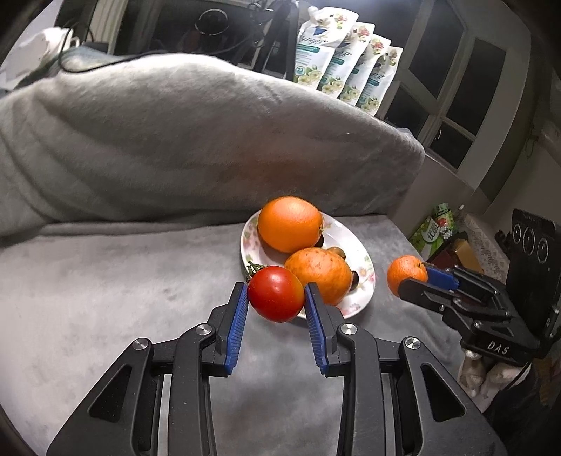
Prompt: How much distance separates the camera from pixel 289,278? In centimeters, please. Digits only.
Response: 11.6

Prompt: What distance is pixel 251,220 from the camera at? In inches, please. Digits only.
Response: 10.5

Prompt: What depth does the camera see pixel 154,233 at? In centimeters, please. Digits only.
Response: 23.9

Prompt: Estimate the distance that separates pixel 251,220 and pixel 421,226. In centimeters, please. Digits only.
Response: 72.6

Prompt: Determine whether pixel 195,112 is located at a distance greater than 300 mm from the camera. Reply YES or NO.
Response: NO

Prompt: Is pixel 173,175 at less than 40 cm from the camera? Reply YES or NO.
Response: YES

